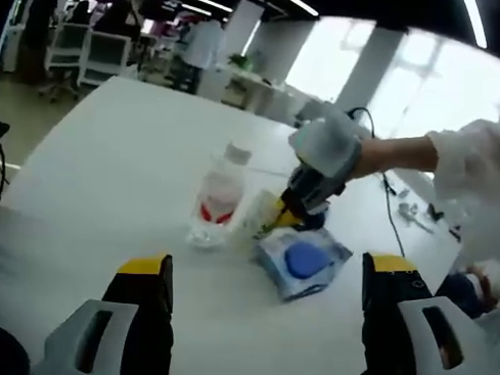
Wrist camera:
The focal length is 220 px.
Q1. Let's figure out how wide the bottle is. Roughly is fine. Answer in a sentence.
A1. I'd estimate 54 millimetres.

